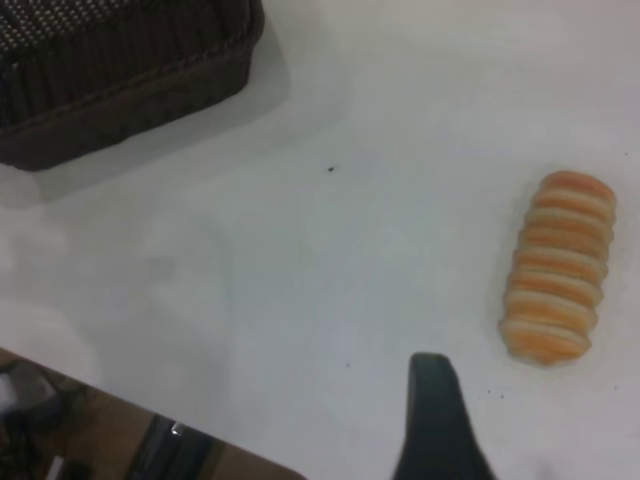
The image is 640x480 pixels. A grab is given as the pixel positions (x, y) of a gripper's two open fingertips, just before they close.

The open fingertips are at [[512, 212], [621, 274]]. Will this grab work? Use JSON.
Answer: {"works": true}

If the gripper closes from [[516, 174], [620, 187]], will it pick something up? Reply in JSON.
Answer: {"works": false, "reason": "slips"}

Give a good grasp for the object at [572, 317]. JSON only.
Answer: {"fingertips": [[497, 255], [619, 286]]}

